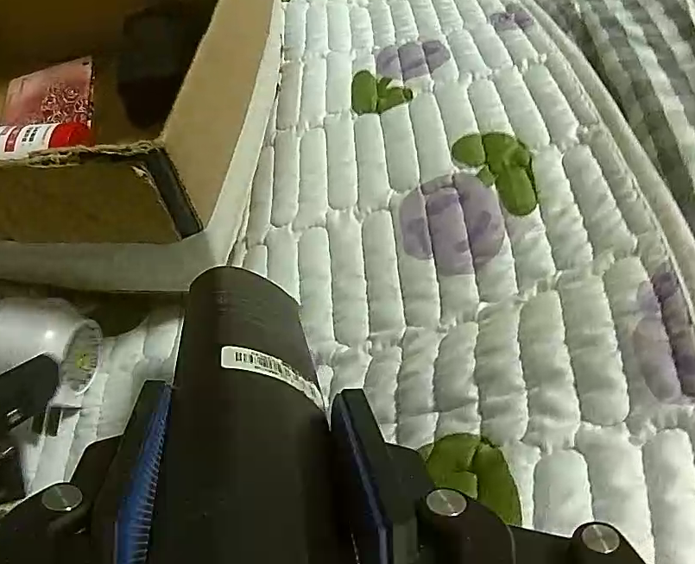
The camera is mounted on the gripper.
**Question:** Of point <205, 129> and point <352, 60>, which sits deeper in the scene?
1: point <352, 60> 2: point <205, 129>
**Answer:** 1: point <352, 60>

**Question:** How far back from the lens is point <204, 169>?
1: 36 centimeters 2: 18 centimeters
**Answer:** 2: 18 centimeters

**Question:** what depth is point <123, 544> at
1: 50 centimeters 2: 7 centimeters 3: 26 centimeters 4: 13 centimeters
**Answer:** 2: 7 centimeters

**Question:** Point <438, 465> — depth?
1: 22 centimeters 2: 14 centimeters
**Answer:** 2: 14 centimeters

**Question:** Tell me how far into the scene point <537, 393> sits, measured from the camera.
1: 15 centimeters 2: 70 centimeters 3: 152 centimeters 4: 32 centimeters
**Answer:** 1: 15 centimeters

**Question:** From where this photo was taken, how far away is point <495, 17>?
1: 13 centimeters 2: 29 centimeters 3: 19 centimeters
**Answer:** 2: 29 centimeters

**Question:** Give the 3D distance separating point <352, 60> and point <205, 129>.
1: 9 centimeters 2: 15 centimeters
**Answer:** 2: 15 centimeters

